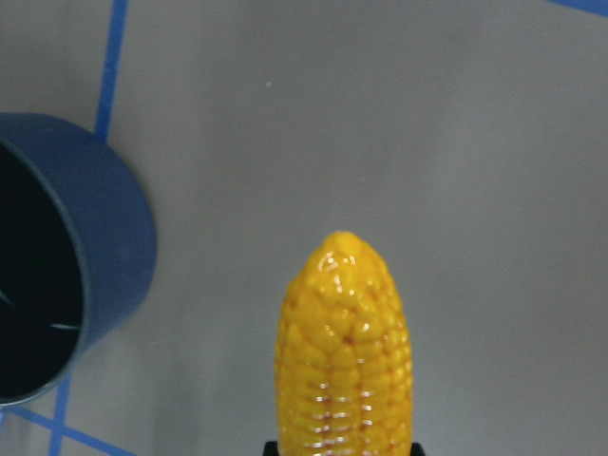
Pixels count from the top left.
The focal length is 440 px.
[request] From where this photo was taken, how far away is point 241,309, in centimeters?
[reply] 30.6 cm
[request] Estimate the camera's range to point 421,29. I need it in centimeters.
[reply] 24.4 cm
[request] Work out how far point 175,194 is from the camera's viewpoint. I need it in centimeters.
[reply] 29.5 cm
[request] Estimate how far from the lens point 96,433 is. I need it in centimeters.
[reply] 35.5 cm
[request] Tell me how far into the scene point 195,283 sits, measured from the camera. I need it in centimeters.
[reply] 30.8 cm
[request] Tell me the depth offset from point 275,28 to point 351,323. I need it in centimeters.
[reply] -11.8 cm
